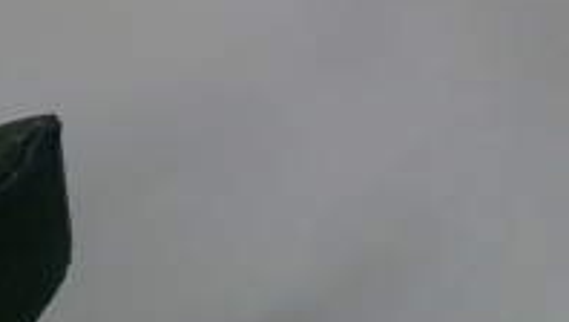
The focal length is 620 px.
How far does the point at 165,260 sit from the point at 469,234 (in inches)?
3.18

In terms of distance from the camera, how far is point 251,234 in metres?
0.165

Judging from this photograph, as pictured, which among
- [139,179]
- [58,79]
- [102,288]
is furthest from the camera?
[58,79]

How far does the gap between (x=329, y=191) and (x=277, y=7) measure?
3.41 inches

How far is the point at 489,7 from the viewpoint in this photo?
23.9 centimetres

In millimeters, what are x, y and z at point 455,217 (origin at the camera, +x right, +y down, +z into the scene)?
(47, 15, 174)

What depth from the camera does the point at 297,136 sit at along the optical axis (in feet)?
0.620

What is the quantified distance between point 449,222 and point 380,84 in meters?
0.055

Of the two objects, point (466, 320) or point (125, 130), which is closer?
point (466, 320)

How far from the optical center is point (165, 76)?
202mm

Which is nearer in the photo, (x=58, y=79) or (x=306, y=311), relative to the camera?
(x=306, y=311)

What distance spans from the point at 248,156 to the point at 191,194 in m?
0.021

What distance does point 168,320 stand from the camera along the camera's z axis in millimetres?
149

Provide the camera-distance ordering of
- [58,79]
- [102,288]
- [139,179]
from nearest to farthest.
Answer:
[102,288] < [139,179] < [58,79]

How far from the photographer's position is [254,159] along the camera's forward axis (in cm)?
18.2

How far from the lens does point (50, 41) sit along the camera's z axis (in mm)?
208

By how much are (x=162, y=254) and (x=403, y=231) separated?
0.209 feet

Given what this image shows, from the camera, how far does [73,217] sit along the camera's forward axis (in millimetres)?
165

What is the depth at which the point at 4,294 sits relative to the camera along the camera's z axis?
0.251 ft

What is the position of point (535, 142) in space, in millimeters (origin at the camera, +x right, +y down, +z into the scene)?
(78, -6, 194)

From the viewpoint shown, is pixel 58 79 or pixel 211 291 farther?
pixel 58 79

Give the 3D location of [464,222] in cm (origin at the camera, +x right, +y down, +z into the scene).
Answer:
(4.9, 1.7, 17.3)
